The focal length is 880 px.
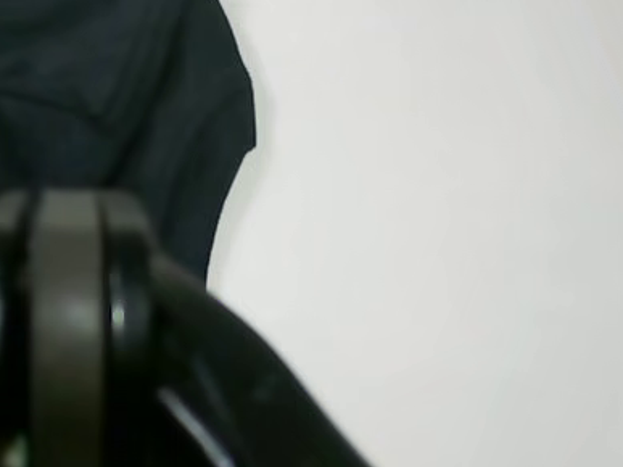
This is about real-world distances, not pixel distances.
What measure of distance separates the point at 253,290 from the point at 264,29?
0.117m

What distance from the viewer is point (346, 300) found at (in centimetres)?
35.1

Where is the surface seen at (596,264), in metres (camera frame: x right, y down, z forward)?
(0.107, 0.014, 0.389)

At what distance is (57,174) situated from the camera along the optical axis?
0.319 meters

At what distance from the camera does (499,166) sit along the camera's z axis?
394 millimetres

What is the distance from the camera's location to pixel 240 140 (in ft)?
1.158

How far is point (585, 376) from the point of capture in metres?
0.368

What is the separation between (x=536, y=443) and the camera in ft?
1.154

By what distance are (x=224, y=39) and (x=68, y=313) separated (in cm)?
29.1

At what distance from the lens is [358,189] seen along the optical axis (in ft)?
1.216

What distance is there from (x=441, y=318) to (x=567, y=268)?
0.058m

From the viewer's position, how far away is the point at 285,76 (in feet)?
1.251

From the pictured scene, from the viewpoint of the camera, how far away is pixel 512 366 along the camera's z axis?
14.21 inches

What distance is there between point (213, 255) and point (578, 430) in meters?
0.149

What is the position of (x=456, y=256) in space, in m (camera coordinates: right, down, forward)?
(0.053, 0.010, 0.372)

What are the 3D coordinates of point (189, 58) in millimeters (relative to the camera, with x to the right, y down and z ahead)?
(-49, -69, 354)
